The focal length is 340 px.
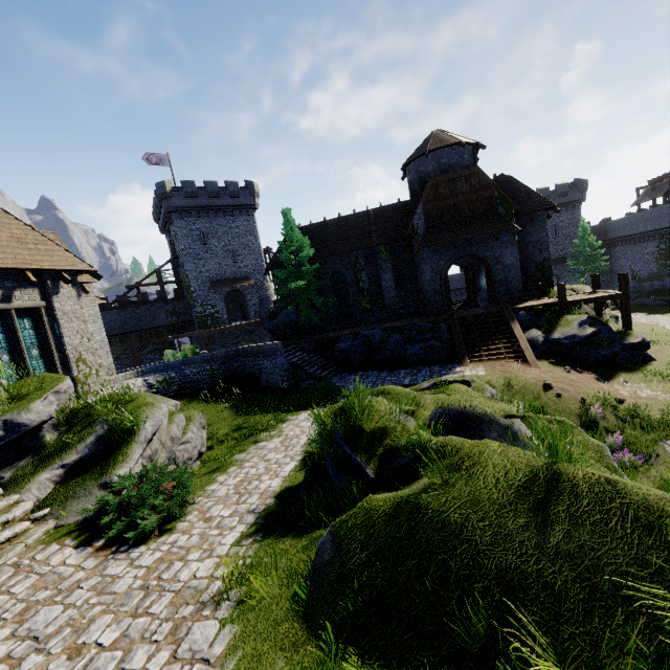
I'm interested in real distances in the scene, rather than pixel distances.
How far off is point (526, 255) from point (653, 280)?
23260mm

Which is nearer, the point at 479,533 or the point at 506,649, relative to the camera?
the point at 506,649

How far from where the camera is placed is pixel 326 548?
4.80 metres

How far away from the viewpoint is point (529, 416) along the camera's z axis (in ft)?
30.9

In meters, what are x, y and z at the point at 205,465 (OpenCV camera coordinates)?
(-4.19, 4.22, 10.84)

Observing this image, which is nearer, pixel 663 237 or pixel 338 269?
pixel 338 269

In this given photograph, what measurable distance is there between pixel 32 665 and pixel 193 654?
217cm

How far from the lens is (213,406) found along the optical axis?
18172 millimetres

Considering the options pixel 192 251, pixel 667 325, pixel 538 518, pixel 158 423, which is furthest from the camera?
pixel 192 251

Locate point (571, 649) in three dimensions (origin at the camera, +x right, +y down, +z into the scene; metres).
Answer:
(2.13, 2.84, 3.03)

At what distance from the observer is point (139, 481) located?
25.3 ft

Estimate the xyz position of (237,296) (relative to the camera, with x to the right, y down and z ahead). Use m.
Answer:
(-12.55, -4.90, 42.97)

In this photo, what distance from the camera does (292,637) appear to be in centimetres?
409

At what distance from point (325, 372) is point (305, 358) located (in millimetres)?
1654

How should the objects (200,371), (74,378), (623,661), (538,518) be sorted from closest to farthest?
1. (623,661)
2. (538,518)
3. (74,378)
4. (200,371)

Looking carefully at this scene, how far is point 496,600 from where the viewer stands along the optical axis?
349cm

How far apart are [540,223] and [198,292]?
3486 centimetres

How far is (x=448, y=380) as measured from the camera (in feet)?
44.2

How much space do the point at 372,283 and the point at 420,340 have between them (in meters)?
9.11

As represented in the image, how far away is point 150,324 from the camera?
3881 centimetres

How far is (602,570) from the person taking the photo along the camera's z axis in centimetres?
337

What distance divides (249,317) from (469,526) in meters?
41.4

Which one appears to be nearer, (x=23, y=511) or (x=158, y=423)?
(x=23, y=511)
